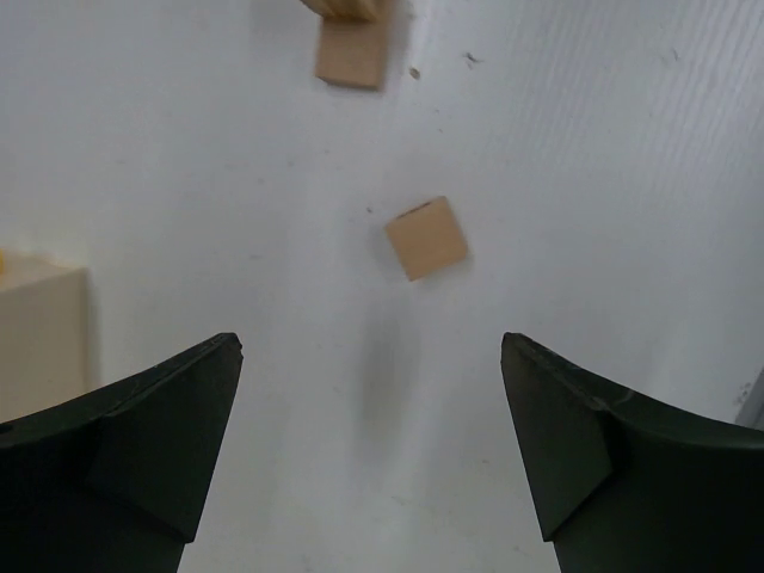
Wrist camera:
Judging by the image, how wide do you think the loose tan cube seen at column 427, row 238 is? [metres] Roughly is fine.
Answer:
about 0.04 metres
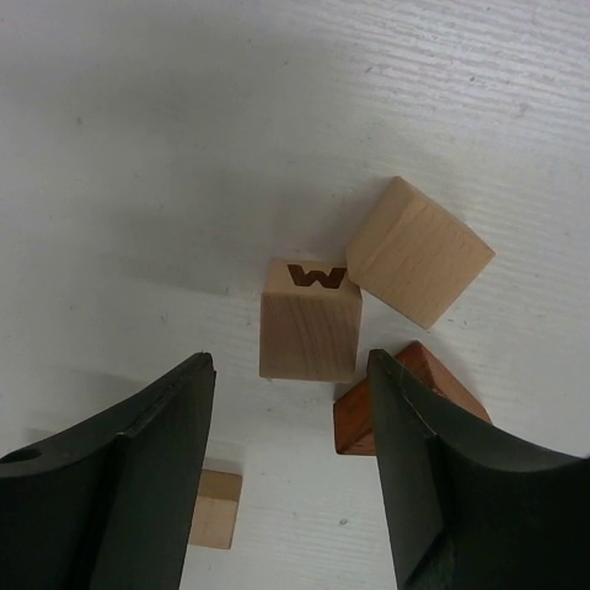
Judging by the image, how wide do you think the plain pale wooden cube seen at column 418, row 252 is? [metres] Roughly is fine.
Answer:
about 0.04 metres
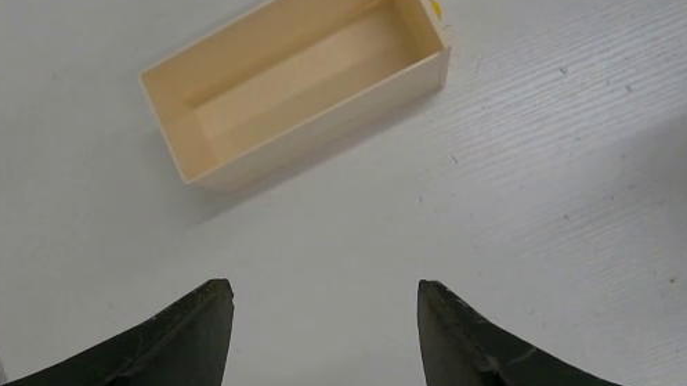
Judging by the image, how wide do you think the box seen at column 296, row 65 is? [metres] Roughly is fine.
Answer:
about 0.09 metres
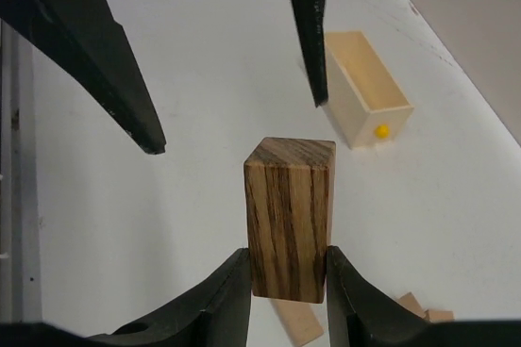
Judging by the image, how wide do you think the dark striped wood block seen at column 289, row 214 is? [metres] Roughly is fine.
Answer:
about 0.03 metres
